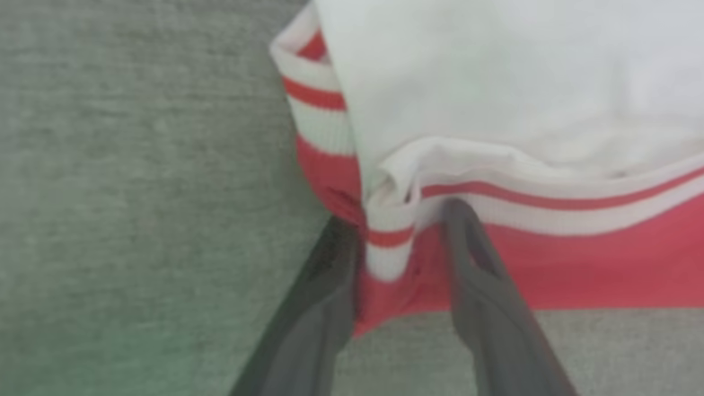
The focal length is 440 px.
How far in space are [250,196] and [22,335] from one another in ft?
0.149

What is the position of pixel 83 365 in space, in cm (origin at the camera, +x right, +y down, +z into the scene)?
(-4.9, 3.1, 8.9)

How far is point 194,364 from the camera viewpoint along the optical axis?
9.4cm

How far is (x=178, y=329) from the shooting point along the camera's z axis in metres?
0.091

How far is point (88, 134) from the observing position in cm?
7.7

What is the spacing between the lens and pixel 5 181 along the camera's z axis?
7.6 centimetres

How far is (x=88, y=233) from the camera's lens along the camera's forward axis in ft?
0.268

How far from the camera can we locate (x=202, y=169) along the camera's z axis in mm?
82

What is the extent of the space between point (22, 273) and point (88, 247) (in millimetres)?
11

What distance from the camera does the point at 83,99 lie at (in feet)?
0.245

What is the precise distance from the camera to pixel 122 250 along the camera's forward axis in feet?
0.276

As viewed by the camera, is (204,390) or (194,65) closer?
(194,65)

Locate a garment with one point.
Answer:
[638,98]

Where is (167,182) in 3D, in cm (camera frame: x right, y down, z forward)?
(-3.2, -0.3, 8.2)
